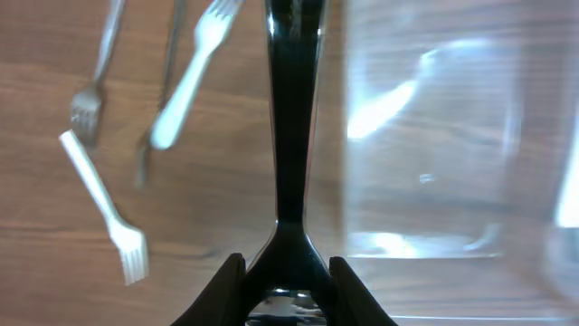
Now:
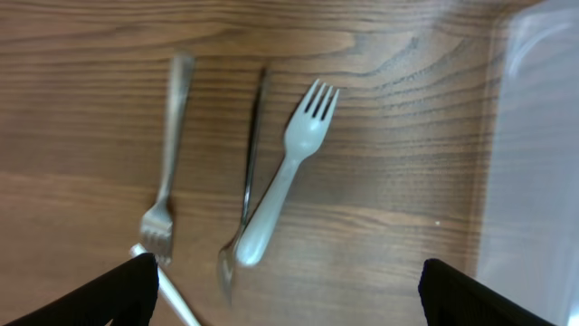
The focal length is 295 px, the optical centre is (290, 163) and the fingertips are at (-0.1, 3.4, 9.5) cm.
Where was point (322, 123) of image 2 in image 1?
[223, 22]
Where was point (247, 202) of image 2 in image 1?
[165, 90]
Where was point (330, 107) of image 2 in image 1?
[232, 9]
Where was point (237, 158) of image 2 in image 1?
[160, 53]
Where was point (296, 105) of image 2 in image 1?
[206, 7]
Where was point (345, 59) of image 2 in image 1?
out of view
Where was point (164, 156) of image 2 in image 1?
[101, 48]
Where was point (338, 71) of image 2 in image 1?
out of view
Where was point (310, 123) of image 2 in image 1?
[214, 21]
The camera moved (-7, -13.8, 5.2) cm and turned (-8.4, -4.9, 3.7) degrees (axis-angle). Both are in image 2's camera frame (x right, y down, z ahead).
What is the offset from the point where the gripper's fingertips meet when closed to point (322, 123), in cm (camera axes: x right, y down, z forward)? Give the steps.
Same point in image 1: (223, 22)
Lens distortion: small
Corrected for the turn = (223, 22) rotated by (8.4, 4.9, -3.7) degrees = (234, -28)
Shift in y = -28 - 123 = -151 px
Pixels from centre = -28 - 163 = -191 px
Depth = (focal length · move down - pixels from centre · move ahead) / shift = (295 · (-13.8) - (-191) · 5.2) / (-151) = (-4071 - (-993.2)) / (-151) = -3077.8 / (-151) = 20.4 cm
Right of the camera = (x - centre x) · depth / focal length = (322 - 290) · 20.4 / 295 = 2.2 cm
Down from the camera = (y - centre y) · depth / focal length = (123 - 163) · 20.4 / 295 = -2.8 cm
From the fingertips = (right, down, depth) - fingertips = (2.2, -2.8, 20.4) - (-0.1, 3.4, 9.5) = (2.3, -6.2, 10.9) cm
Between the fingers? no
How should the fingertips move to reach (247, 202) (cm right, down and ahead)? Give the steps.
Same point in image 1: (165, 90)
Lens distortion: small
Corrected for the turn = (165, 90) rotated by (8.4, 4.9, -3.7) degrees = (183, 53)
Shift in y = 53 - 202 = -149 px
Pixels from centre = 53 - 163 = -110 px
Depth = (focal length · move down - pixels from centre · move ahead) / shift = (295 · (-13.8) - (-110) · 5.2) / (-149) = (-4071 - (-572)) / (-149) = -3499 / (-149) = 23.5 cm
Right of the camera = (x - centre x) · depth / focal length = (247 - 290) · 23.5 / 295 = -3.4 cm
Down from the camera = (y - centre y) · depth / focal length = (202 - 163) · 23.5 / 295 = 3.1 cm
From the fingertips = (right, down, depth) - fingertips = (-3.4, 3.1, 23.5) - (-0.1, 3.4, 9.5) = (-3.3, -0.3, 14.0) cm
Between the fingers? no
